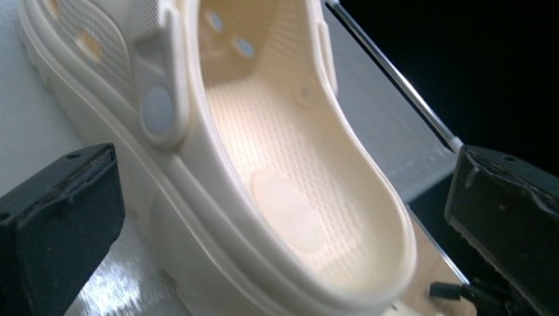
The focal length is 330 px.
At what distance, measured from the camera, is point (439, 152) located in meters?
0.34

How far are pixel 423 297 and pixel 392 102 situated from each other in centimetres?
31.2

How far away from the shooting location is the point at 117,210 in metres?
0.08

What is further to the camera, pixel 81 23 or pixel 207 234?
pixel 81 23

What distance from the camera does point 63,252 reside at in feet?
0.21

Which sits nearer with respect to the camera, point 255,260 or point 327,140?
point 255,260

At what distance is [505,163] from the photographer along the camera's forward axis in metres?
0.08

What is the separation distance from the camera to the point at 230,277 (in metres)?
0.10

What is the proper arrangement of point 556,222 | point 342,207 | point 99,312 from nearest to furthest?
1. point 556,222
2. point 342,207
3. point 99,312

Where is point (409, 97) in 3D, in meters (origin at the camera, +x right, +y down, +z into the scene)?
(0.147, -0.068, 0.382)

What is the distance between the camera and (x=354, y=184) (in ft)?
0.50

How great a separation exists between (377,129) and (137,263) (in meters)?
0.26

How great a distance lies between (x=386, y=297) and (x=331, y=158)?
0.07m

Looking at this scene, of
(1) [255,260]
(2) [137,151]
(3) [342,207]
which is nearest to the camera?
(1) [255,260]

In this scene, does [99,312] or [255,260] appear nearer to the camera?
[255,260]

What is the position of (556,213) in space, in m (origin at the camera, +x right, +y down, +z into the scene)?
(0.052, 0.010, 0.064)

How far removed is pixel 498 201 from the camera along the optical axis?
0.246 feet

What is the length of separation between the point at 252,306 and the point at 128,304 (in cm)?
23.0

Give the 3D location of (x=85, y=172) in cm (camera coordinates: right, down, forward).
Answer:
(-4.3, 0.3, 7.1)

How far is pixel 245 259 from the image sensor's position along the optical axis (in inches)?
3.93

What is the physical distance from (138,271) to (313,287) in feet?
0.83

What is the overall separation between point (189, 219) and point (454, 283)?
571mm

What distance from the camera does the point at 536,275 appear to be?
6.9cm
